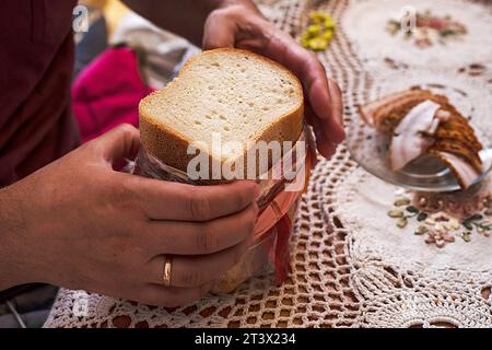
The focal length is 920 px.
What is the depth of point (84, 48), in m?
1.037
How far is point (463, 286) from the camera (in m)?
0.661
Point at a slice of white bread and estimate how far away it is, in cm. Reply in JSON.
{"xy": [222, 107], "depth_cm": 64.9}
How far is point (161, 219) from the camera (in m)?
0.593
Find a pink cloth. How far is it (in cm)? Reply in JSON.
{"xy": [108, 93], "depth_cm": 92.8}
